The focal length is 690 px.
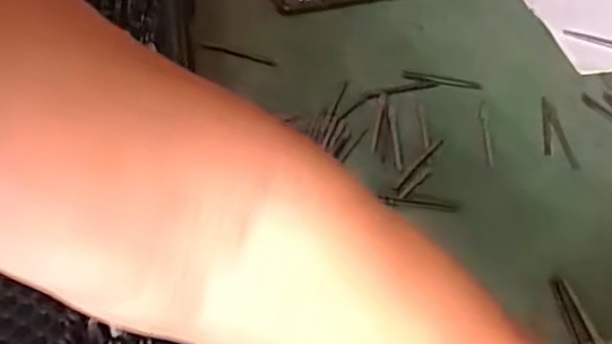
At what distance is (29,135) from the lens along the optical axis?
0.569 feet

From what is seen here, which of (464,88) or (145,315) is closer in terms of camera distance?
(145,315)

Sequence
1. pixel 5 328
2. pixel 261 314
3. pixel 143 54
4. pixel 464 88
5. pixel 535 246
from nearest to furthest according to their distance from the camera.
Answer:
pixel 143 54 < pixel 261 314 < pixel 5 328 < pixel 535 246 < pixel 464 88

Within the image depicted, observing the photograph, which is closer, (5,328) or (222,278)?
(222,278)

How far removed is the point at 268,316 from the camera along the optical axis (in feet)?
0.753

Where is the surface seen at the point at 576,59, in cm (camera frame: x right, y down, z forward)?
(24.2, -10.1, 61.2)

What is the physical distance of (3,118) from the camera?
0.168 m

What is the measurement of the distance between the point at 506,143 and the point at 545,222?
0.078m

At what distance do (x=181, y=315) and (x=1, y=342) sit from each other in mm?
158

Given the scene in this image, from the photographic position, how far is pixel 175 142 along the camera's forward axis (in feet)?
0.663

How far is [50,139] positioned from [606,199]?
435 millimetres

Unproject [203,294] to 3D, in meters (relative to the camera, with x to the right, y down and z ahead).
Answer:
(-0.032, 0.038, 0.219)

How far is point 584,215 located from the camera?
49.8 cm

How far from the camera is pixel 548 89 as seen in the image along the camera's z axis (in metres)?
0.582

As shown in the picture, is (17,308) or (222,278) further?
(17,308)

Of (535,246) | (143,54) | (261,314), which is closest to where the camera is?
(143,54)

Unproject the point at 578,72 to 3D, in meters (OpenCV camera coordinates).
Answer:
(0.240, -0.087, 0.603)

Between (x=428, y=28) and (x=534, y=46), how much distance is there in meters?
0.097

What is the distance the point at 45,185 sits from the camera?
0.181m

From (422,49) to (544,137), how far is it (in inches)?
5.37

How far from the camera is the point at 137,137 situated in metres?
0.194

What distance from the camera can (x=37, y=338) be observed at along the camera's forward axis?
13.32 inches

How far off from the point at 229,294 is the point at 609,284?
0.329 metres
